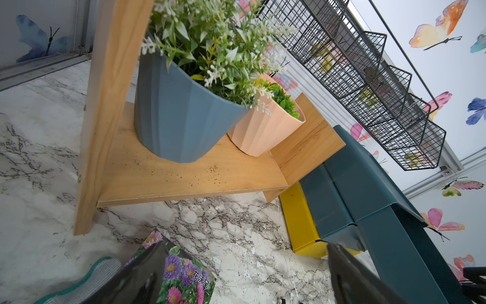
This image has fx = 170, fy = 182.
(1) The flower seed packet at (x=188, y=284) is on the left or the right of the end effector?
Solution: Left.
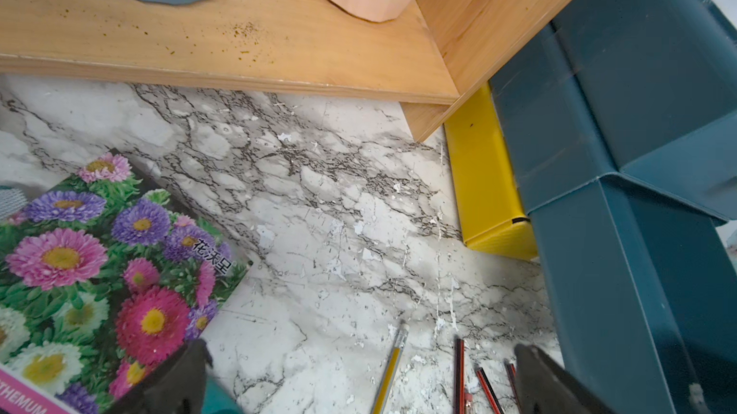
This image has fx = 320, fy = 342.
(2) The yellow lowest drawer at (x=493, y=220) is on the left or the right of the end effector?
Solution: Right.
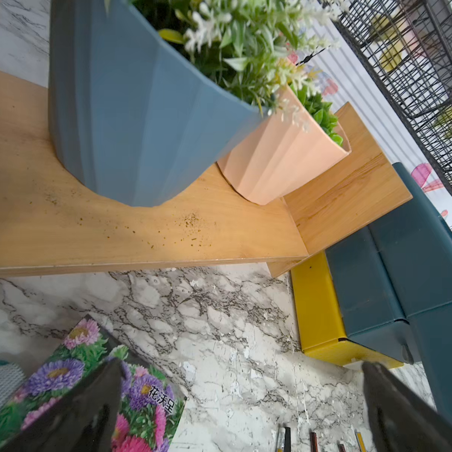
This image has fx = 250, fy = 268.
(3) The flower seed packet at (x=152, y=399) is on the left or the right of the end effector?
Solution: Left.
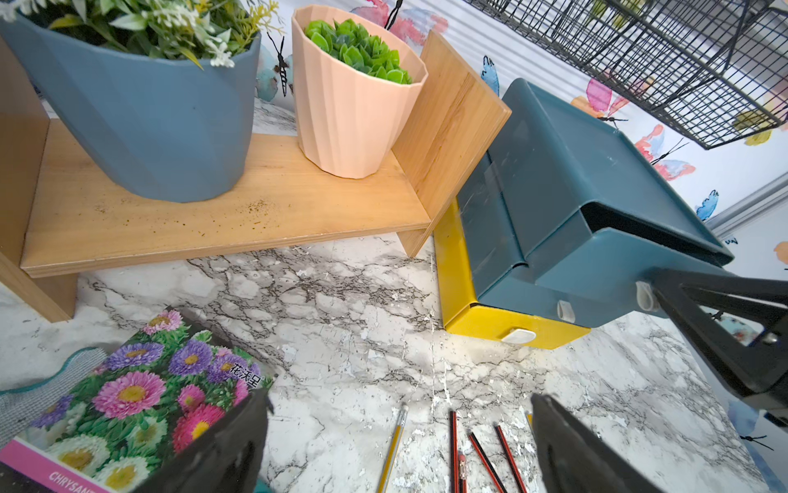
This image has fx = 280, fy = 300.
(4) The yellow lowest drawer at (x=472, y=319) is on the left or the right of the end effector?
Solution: Right.
